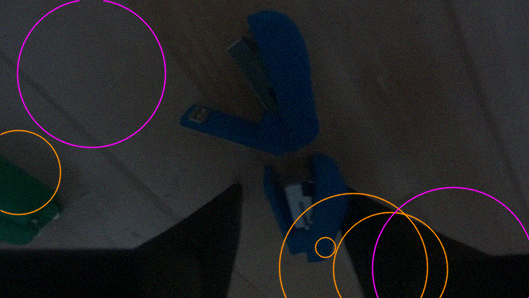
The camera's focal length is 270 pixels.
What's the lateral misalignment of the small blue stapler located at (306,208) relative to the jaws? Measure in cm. 0.4 cm right.
